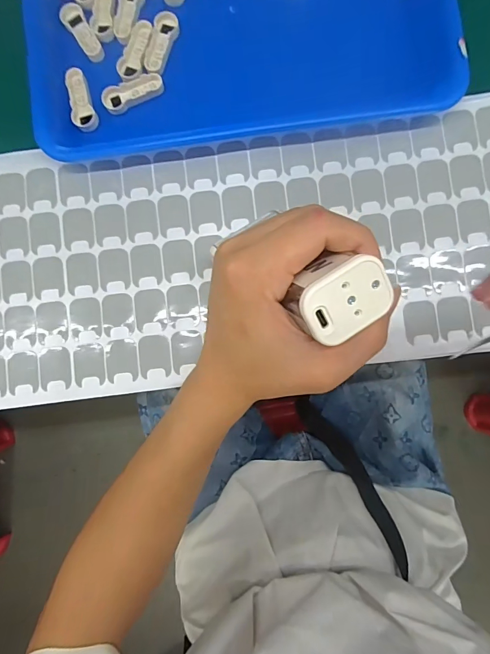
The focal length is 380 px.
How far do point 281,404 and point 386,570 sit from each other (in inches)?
11.49

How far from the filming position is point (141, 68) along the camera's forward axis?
1.034 feet

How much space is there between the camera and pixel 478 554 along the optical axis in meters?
0.822

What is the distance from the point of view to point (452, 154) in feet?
0.993

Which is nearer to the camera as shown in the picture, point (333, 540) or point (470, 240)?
point (470, 240)

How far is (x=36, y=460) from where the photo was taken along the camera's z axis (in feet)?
3.656

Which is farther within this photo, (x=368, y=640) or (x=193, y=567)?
(x=193, y=567)

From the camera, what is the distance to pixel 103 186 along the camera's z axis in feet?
1.030

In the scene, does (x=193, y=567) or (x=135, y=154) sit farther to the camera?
(x=193, y=567)

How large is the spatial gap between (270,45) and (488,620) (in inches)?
43.09

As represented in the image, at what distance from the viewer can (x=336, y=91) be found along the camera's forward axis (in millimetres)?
311

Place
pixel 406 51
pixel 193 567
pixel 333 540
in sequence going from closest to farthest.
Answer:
pixel 406 51
pixel 333 540
pixel 193 567

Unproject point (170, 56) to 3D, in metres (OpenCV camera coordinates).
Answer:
(-0.062, -0.223, 0.315)

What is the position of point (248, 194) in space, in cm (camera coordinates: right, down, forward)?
(0.3, -10.7, 30.8)

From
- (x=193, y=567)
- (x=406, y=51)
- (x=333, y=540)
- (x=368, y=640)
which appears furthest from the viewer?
(x=193, y=567)

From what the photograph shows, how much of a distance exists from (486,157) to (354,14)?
160 millimetres

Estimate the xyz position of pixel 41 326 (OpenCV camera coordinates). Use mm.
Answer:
(-165, 0, 310)

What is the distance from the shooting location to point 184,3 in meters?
0.321

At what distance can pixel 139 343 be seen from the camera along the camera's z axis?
30.5 cm

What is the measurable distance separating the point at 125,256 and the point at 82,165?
0.269 feet

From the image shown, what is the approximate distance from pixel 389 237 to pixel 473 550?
88.4 cm

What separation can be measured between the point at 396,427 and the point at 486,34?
395mm

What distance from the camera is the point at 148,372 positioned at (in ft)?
0.993
